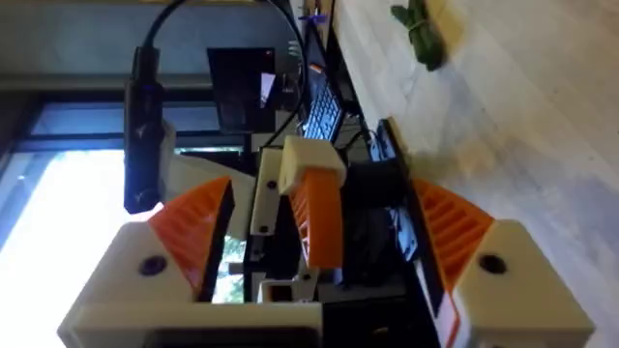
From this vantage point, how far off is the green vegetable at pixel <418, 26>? 0.38 metres.
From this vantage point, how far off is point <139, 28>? 3.06 metres.
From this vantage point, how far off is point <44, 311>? 2.82 metres.
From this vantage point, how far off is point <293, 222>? 0.29 metres.
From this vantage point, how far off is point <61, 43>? 3.06 metres.
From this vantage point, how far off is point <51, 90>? 3.30 metres.
